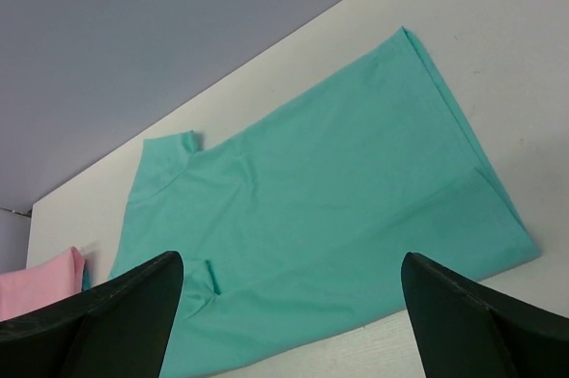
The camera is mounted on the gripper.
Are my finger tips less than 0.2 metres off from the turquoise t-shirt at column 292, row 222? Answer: No.
